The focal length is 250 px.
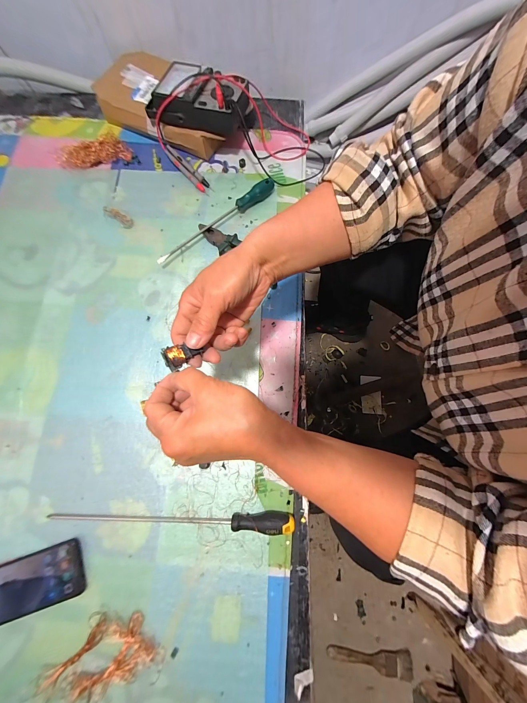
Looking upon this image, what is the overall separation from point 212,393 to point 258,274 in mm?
129

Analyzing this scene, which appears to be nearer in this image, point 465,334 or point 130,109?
point 465,334

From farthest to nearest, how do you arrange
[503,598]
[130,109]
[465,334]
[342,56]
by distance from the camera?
1. [342,56]
2. [130,109]
3. [465,334]
4. [503,598]

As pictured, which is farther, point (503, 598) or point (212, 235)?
point (212, 235)

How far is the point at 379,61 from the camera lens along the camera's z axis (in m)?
0.602

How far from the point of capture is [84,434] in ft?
1.434

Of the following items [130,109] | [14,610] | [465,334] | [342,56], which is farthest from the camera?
[342,56]

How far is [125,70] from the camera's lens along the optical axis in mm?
564

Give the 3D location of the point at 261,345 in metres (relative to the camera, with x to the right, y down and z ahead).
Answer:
(-0.004, -0.011, 0.462)

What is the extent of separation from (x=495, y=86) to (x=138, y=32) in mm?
818

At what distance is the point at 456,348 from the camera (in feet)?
0.773

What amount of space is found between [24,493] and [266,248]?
0.549 m

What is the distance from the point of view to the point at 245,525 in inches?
15.23

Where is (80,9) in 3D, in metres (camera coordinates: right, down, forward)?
(-0.395, -0.737, 0.547)

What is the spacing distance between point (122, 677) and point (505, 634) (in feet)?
1.598

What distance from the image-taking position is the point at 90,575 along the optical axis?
1.293 feet

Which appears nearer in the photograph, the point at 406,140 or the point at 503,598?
the point at 503,598

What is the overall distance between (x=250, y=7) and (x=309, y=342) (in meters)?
0.778

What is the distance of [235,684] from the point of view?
36.2 cm

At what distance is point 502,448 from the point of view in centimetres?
20.0

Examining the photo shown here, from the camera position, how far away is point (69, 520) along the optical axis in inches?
16.13

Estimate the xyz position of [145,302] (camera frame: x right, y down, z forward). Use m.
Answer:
(-0.226, -0.094, 0.485)

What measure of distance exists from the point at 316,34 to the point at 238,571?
1.106m
